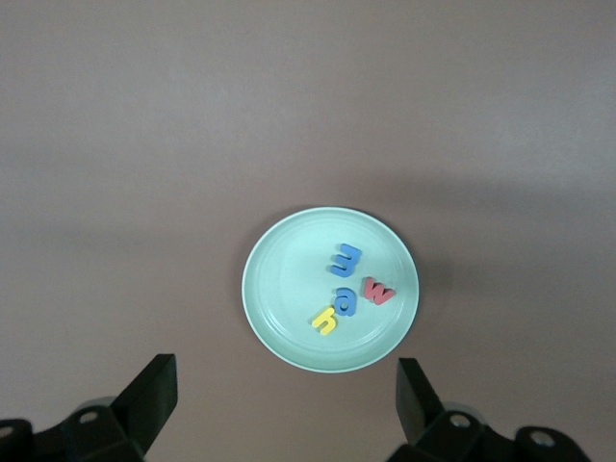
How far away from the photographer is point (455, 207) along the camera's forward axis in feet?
1.375

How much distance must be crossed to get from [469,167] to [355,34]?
187 mm

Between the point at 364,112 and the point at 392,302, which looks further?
the point at 392,302

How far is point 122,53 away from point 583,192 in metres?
0.527

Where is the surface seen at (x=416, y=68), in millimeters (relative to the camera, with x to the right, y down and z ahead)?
(110, -175, 389)

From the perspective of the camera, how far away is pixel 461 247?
42.9cm

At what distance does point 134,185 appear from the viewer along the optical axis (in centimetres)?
43.0

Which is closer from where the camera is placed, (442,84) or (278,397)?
(442,84)

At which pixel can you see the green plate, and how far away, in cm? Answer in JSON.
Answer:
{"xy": [279, 318], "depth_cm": 45.2}

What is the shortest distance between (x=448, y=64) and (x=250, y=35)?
0.209m

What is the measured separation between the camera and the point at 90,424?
10.4 cm

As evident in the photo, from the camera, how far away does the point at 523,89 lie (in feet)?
1.276

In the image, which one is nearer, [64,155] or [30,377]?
[64,155]

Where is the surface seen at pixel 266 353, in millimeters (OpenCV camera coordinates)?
(-57, 150, 471)

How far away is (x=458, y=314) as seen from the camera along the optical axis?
0.447m

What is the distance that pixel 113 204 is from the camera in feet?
1.432

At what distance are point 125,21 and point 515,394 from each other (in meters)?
0.629

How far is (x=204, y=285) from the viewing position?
45.4cm
